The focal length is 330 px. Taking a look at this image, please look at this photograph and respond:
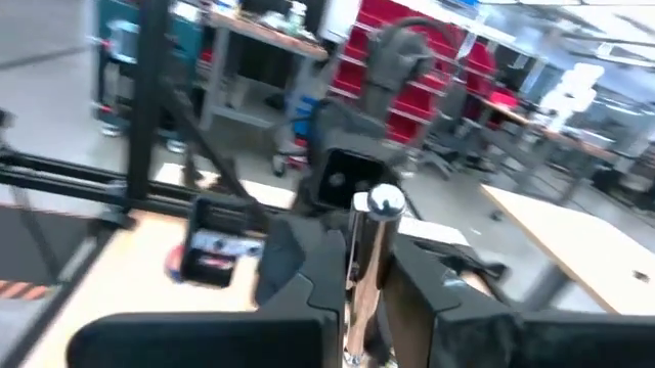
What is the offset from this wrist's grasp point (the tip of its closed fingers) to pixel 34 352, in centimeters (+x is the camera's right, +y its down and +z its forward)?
(-31.4, 15.2, 22.8)

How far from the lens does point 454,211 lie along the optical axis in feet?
9.895

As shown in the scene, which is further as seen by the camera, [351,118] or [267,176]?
[267,176]

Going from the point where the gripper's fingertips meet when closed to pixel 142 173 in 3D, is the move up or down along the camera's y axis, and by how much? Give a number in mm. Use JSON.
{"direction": "up", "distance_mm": 39}

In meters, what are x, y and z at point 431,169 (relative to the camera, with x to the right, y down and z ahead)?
(1.166, -0.189, 3.806)

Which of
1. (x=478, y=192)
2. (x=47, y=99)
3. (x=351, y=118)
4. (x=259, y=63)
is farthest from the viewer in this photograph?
(x=478, y=192)

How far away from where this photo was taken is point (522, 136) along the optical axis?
3331 mm

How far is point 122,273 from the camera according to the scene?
45.0cm

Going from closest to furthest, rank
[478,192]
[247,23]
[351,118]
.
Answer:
1. [351,118]
2. [247,23]
3. [478,192]

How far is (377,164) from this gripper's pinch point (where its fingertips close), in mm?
126

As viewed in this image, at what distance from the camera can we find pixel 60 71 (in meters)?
2.709

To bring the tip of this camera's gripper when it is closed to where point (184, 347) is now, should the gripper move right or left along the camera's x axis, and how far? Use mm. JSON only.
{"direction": "left", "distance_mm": 26}

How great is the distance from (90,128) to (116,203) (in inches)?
79.20

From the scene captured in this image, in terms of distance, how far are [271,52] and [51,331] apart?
2.748m

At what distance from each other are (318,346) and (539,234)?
4.478 feet

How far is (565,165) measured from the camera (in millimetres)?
3538

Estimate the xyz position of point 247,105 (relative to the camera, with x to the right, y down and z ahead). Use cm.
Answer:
(-67.5, -65.3, 271.0)

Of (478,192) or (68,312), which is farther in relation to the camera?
(478,192)

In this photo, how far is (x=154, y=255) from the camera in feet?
1.628

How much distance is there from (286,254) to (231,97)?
270.1 centimetres

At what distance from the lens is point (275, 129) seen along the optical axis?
261.7cm

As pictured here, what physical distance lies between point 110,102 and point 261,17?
1.165m

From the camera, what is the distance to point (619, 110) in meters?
3.926

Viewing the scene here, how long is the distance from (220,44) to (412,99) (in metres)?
1.927

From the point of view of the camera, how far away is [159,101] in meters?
0.487

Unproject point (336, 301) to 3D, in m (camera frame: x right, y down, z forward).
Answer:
(0.001, 0.022, 0.062)

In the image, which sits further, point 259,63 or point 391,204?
point 259,63
